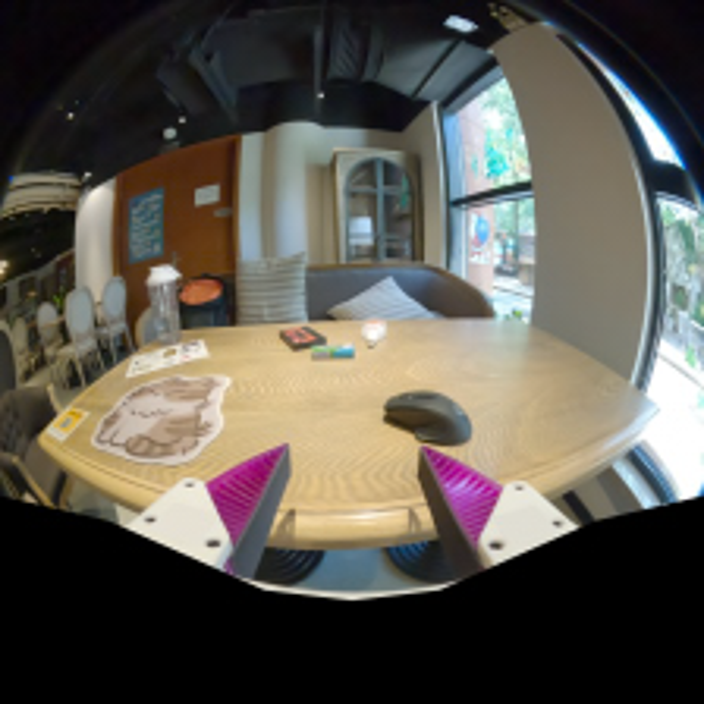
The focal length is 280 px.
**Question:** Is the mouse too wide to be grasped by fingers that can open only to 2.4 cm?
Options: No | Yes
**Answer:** Yes

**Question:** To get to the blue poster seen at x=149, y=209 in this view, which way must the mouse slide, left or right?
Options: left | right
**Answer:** left

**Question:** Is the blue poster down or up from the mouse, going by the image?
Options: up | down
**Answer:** up

